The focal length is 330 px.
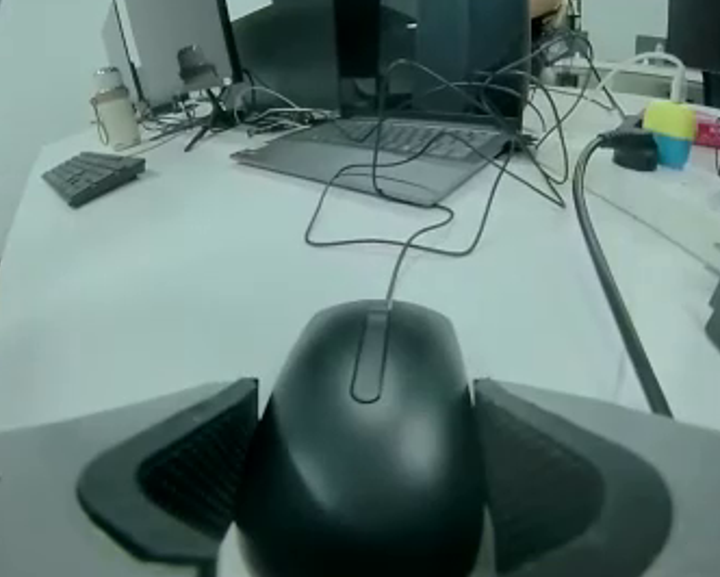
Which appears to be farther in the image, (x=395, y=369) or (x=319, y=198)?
(x=319, y=198)

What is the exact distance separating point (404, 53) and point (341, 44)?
126 millimetres

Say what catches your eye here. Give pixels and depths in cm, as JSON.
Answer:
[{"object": "mouse", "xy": [365, 513], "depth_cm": 7.2}]

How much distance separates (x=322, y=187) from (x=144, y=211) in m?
0.204

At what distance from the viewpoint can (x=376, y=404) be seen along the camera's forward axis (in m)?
0.088

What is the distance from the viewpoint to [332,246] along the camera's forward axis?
0.223 metres

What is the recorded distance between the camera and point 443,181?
10.63 inches

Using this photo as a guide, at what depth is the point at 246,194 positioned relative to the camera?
0.318 meters

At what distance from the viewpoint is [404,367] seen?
0.097 metres

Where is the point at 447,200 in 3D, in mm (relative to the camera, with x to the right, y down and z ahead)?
(73, -71, 256)

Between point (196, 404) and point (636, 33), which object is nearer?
point (196, 404)

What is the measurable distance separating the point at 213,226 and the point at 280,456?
234 mm

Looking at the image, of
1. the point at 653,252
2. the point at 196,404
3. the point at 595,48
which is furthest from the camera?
the point at 595,48

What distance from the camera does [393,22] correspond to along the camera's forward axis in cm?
37.1

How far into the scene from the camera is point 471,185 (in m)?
0.275

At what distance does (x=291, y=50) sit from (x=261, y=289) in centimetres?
61.0

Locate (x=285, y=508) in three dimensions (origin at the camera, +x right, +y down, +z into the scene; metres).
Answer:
(-0.018, 0.055, 0.075)

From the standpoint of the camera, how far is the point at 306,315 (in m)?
0.174
